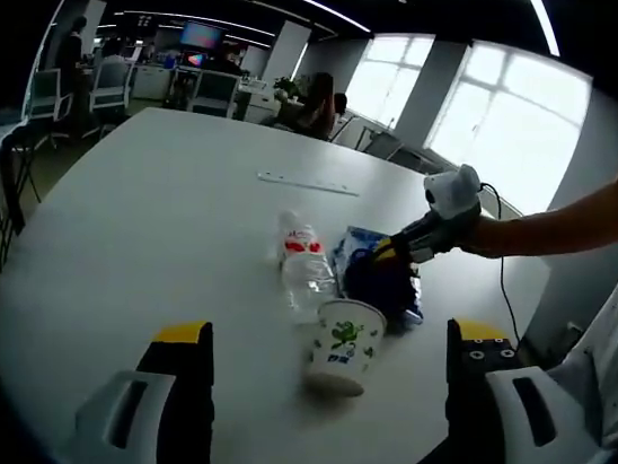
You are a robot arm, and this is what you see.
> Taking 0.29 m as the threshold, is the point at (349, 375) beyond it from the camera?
nope
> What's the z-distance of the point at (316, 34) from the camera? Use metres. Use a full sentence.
Relative to the camera, the point at (316, 34) sits at a depth of 4.74 m.
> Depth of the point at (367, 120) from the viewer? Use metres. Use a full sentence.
In this image, the depth of the point at (367, 120) is roughly 3.59 m.
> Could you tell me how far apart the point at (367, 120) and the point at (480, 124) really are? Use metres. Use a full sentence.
Measured in 3D, the distance from the point at (367, 120) to the point at (480, 124) is 2.00 m.
